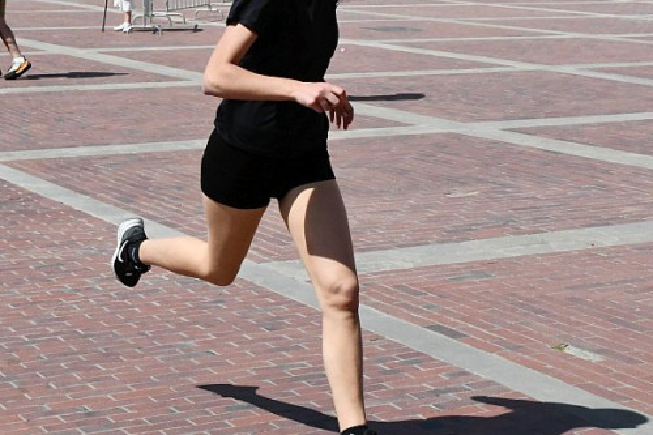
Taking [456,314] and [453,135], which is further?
[453,135]

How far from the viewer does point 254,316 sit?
6.37 meters

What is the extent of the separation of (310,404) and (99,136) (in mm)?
6196

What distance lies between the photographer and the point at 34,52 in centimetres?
1742

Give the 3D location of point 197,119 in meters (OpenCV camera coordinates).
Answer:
(-1.05, -0.80, 12.11)

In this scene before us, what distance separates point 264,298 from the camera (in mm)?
6670

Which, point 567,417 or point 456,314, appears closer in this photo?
point 567,417

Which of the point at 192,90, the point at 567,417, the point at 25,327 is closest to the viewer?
the point at 567,417

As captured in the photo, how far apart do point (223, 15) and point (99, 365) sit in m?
19.5

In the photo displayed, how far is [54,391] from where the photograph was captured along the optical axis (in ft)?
17.5

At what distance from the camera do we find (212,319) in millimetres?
6323

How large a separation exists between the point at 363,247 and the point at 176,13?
1641 cm

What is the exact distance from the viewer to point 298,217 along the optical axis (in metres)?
4.55

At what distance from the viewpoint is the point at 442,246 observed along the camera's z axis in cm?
773

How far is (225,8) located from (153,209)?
18.5m

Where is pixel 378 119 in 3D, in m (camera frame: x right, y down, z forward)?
(0.43, -0.81, 12.32)

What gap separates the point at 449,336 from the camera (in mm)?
6101

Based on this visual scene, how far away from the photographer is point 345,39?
20.0 m

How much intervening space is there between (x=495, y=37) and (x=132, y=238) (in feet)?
51.7

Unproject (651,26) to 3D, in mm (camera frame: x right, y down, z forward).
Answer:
(5088, -2992, 23298)

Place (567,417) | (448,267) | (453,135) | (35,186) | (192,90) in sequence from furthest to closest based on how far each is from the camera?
(192,90)
(453,135)
(35,186)
(448,267)
(567,417)

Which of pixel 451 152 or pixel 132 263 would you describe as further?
pixel 451 152

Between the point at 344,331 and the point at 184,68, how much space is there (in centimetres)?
1189
